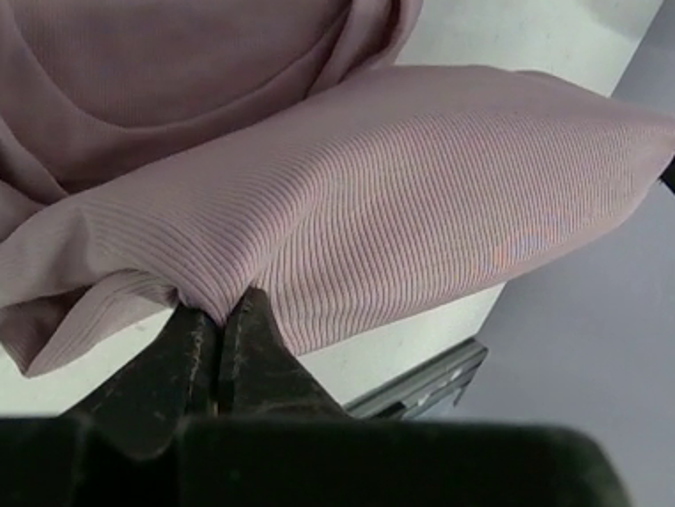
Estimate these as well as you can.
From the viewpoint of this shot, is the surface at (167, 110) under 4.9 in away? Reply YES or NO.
NO.
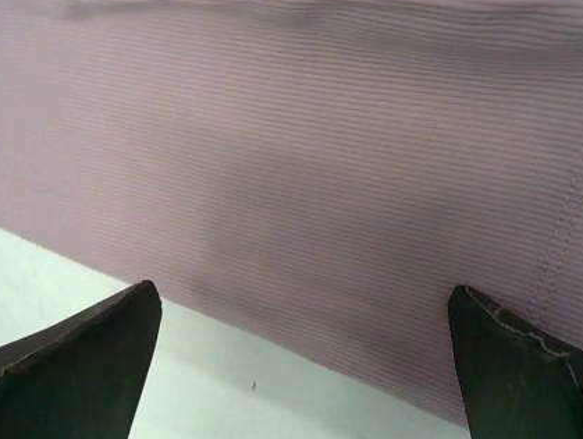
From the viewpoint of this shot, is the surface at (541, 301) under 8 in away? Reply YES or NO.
YES.
